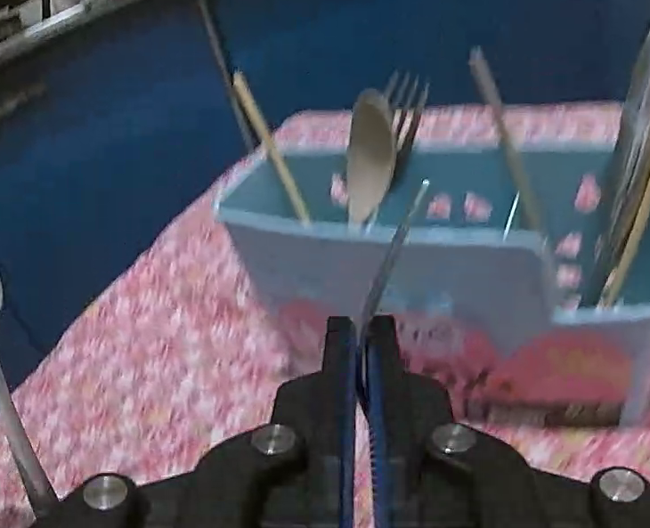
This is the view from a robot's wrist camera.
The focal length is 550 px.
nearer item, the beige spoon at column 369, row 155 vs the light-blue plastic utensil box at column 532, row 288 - The light-blue plastic utensil box.
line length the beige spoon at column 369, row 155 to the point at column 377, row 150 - 0.2 inches.
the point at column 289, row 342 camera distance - 10.8 inches.
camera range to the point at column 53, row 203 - 23.4 inches.
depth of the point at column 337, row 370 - 4.1 inches.
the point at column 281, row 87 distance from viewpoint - 27.1 inches.
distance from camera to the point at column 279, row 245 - 8.7 inches.
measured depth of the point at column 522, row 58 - 35.3 inches.
